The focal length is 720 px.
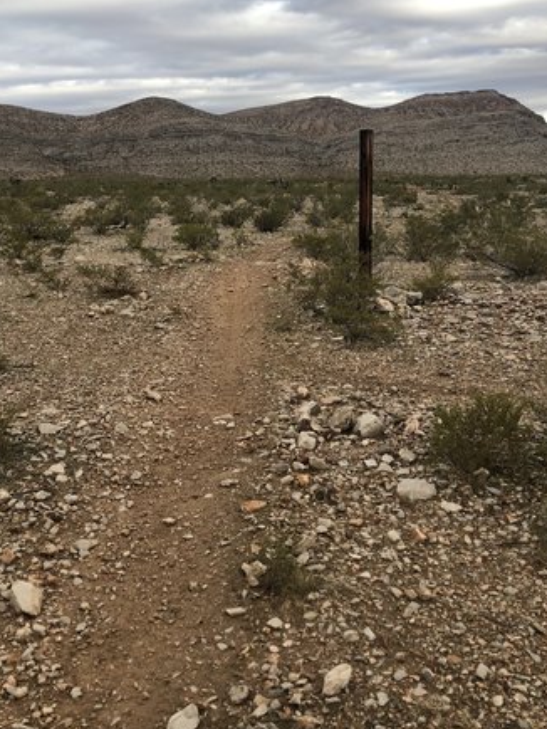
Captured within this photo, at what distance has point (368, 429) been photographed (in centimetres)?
600

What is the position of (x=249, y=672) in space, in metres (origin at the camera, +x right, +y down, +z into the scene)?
(-0.13, 1.59, 3.77)

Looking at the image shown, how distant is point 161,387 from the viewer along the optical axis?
7.43 meters

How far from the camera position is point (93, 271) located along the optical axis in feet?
39.6

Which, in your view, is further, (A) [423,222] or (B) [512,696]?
(A) [423,222]

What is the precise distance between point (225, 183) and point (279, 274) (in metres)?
27.1

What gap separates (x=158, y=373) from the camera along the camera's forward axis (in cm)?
782

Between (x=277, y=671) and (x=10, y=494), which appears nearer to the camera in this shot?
(x=277, y=671)

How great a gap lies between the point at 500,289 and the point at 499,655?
783 cm

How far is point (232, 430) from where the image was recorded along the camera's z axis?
637 cm

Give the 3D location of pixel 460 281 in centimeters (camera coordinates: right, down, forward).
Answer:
(299, -133, 1158)

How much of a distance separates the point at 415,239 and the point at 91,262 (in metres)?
6.27

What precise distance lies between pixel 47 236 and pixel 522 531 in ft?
47.4

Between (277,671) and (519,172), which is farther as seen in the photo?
(519,172)

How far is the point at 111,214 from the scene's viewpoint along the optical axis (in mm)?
20302

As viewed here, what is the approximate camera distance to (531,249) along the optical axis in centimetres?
1172

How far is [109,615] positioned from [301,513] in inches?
58.3

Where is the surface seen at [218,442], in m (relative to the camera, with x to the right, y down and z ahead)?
(-0.47, 0.66, 6.17)

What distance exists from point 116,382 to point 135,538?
9.55ft

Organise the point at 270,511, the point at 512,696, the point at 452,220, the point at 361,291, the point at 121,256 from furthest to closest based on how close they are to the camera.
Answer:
the point at 452,220
the point at 121,256
the point at 361,291
the point at 270,511
the point at 512,696

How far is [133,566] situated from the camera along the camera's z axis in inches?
182

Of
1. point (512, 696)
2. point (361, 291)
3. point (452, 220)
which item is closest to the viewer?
point (512, 696)

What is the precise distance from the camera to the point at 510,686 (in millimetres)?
3660
